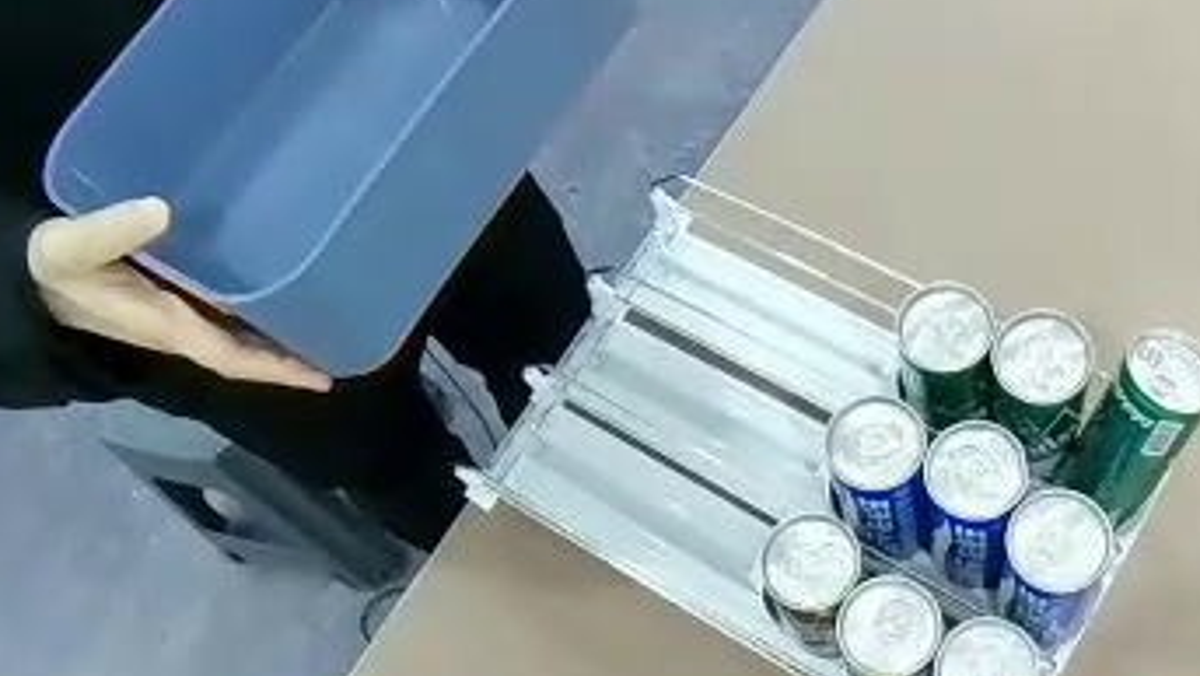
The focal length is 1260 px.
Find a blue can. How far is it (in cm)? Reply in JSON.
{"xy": [876, 439], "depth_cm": 62.0}
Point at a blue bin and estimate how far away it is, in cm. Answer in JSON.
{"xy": [365, 64], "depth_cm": 65.1}
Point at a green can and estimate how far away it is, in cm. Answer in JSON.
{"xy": [1156, 404], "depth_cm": 58.1}
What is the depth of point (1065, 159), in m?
0.80
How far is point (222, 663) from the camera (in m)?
1.83
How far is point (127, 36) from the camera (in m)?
0.63
